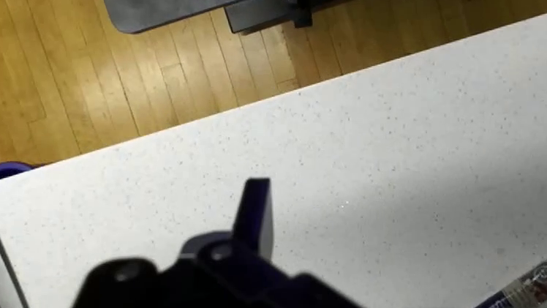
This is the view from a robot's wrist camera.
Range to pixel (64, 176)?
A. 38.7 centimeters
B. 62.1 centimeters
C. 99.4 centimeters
B.
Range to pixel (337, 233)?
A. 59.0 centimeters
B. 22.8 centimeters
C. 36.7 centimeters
A.
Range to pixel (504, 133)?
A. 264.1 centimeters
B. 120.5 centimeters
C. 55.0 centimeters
C.
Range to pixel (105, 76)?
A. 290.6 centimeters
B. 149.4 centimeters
B.
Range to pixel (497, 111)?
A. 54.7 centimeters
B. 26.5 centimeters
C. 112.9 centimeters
A.
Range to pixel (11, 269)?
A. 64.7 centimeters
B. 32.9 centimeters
A.
